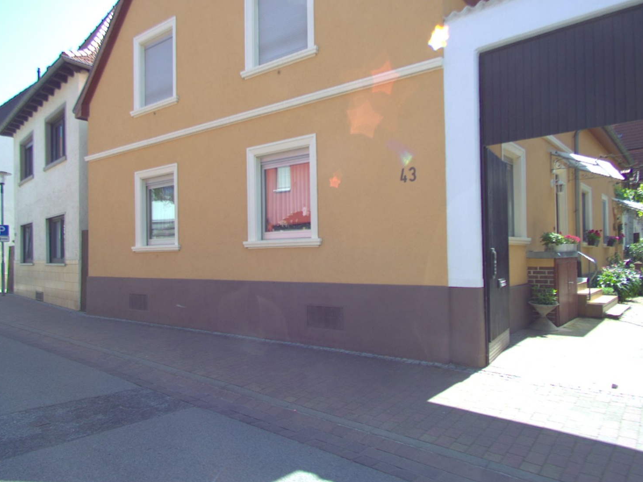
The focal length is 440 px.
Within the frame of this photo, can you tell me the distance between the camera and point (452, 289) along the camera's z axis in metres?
5.84

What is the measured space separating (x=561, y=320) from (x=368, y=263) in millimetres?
4221

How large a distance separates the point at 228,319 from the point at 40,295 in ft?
31.3

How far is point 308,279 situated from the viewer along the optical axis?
7.03 m

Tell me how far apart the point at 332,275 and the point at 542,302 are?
4.27 m

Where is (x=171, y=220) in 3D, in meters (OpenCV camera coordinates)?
(-3.47, -0.46, 9.98)

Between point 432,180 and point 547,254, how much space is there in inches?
195

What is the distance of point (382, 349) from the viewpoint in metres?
6.26

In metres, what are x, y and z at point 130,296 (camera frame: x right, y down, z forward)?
(-4.37, 1.23, 9.77)

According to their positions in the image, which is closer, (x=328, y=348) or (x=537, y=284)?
(x=328, y=348)

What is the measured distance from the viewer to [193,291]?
8604 mm

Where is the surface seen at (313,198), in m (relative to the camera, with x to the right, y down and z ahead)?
(-0.14, -0.71, 7.52)

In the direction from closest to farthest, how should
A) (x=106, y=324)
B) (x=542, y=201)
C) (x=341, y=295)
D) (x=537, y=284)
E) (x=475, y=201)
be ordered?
(x=475, y=201)
(x=341, y=295)
(x=537, y=284)
(x=542, y=201)
(x=106, y=324)

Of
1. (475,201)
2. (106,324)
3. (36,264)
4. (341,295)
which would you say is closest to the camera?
(475,201)

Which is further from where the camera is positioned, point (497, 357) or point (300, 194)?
point (300, 194)

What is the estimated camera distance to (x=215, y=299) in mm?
8216

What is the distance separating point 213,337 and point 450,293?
454 centimetres

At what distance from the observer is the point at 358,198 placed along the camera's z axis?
263 inches

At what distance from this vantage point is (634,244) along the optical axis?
22027mm

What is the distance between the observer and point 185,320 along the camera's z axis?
8.63 meters

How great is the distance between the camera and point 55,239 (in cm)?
1298

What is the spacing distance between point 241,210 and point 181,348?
120 inches

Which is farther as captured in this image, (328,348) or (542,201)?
(542,201)
